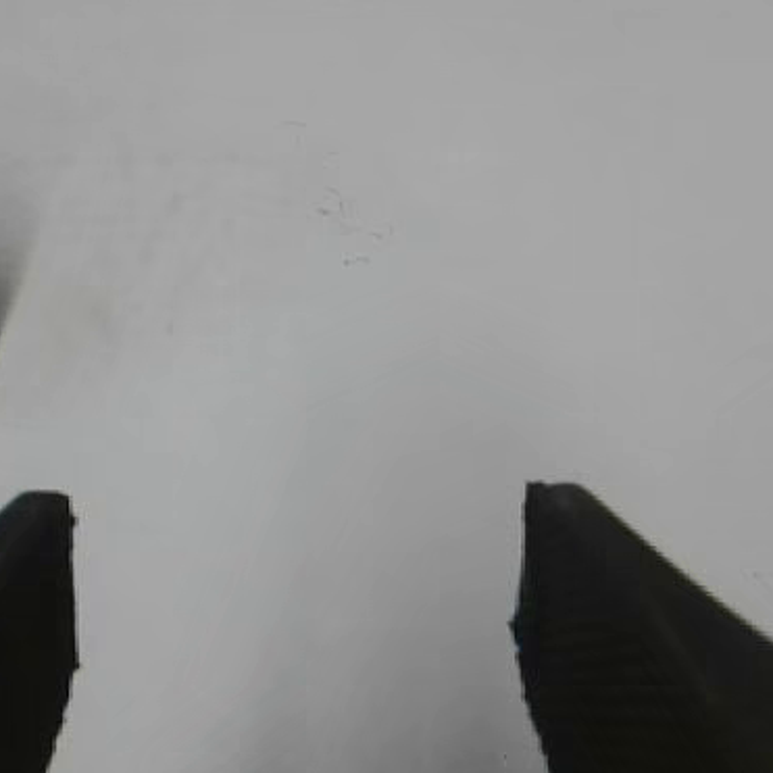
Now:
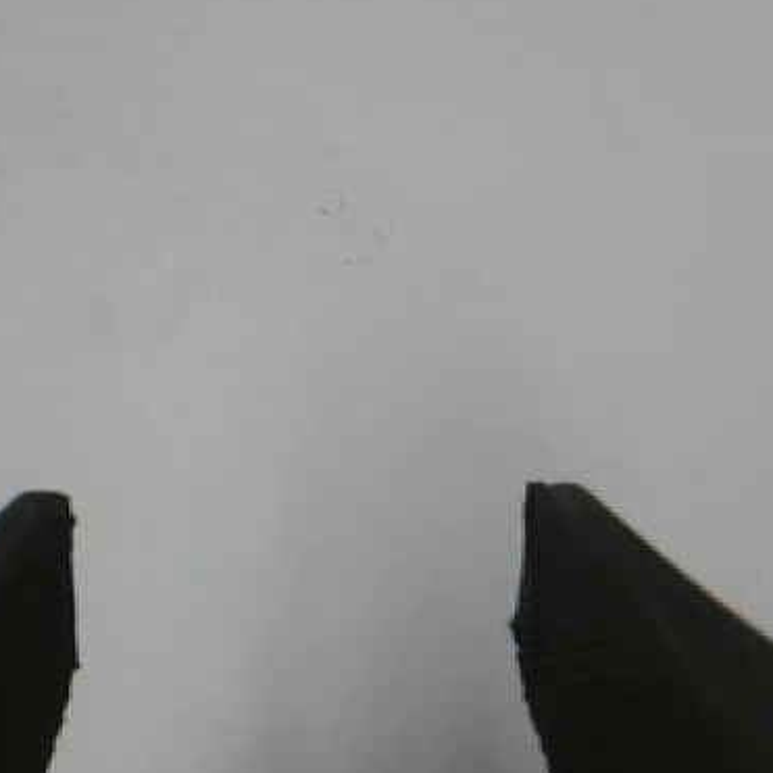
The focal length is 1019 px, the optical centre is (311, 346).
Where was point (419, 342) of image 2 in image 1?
[419, 344]
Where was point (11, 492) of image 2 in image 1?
[14, 493]
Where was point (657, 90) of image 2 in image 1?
[656, 91]
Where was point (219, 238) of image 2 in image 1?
[220, 240]
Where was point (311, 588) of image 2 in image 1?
[311, 590]
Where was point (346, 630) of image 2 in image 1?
[346, 631]
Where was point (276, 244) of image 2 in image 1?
[276, 246]
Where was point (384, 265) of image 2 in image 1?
[384, 267]
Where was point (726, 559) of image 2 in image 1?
[724, 560]
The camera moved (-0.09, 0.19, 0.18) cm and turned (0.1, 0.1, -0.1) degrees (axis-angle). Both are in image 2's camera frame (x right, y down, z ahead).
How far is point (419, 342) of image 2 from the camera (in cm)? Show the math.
In image 1: (419, 344)
Lens distortion: small
With the camera's turn undone = (419, 344) rotated by (-0.1, -0.1, 0.1) degrees = (417, 346)
Disparity in y = 346 − 342 = 4 px, too small to triangulate
Estimated depth ≈ 42.6 cm
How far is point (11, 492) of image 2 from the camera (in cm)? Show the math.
In image 1: (14, 493)
Lens distortion: small
With the camera's turn undone = (14, 493) rotated by (-0.1, -0.1, 0.1) degrees = (12, 494)
Disparity in y = 494 − 492 = 2 px, too small to triangulate
Estimated depth ≈ 38.0 cm
